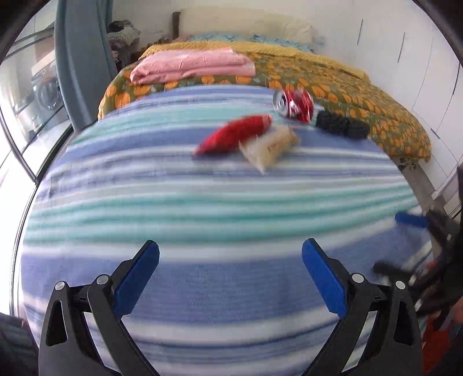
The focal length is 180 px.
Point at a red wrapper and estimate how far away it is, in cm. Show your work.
Location: (233, 134)
Edges: (226, 123), (239, 146)
Size in pixels = √((239 - 226)² + (146 - 123)²) = 26 px
Physical size ≈ 3.1 cm
Depth = focal length · physical size / size in pixels = 180 · 3.1 / 26 = 21.5 cm
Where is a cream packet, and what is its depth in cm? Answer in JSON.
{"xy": [268, 147], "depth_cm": 19.7}
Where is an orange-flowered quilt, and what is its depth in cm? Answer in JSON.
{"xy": [361, 95], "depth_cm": 52.0}
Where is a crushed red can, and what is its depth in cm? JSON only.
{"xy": [294, 104], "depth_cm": 25.0}
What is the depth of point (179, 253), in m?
0.14
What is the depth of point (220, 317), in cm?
10.6
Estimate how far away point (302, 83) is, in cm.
43.0
